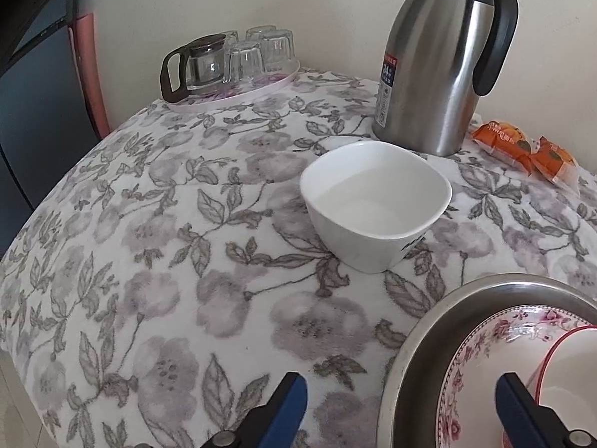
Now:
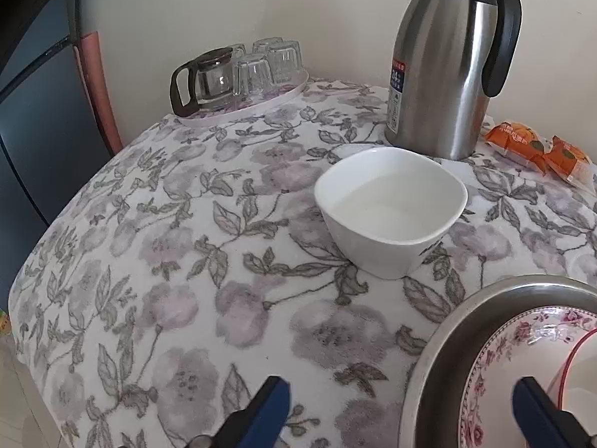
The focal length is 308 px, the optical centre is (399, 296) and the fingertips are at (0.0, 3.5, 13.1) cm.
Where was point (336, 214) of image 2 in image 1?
[320, 206]
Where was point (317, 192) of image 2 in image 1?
[302, 183]
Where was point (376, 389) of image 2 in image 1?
[355, 381]
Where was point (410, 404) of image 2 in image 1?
[389, 397]
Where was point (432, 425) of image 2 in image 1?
[409, 419]
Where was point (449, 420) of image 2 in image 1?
[426, 414]
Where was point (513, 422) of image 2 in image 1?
[495, 416]
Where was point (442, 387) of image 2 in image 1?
[420, 382]
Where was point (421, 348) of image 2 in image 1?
[400, 342]
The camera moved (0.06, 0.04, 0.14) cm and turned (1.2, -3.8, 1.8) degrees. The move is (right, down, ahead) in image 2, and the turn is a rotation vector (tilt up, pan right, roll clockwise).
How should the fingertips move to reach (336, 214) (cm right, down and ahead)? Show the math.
Match in image 1: (320, 206)
Lens distortion: small
Without the rotation = (320, 206) rotated by (-1.2, 3.8, -1.8) degrees = (339, 216)
Disparity in x = 339 - 336 = 3 px, too small to triangulate
Estimated depth ~ 25.6 cm
Right of the camera ~ -5.4 cm
Down from the camera ~ -7.1 cm
Offset = (right, down, depth) - fingertips = (-5.4, -7.1, 25.6) - (0.0, 3.5, 13.1) = (-5.4, -10.6, 12.5) cm
Would closing now pinch that exact spot? no
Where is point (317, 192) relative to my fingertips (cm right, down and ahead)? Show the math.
Match in image 1: (302, 183)
Lens distortion: too large to triangulate
Estimated depth ~ 21.4 cm
Right of the camera ~ -6.1 cm
Down from the camera ~ -7.8 cm
Offset = (right, down, depth) - fingertips = (-6.1, -7.8, 21.4) - (0.0, 3.5, 13.1) = (-6.1, -11.3, 8.3) cm
Would closing now pinch that exact spot? no
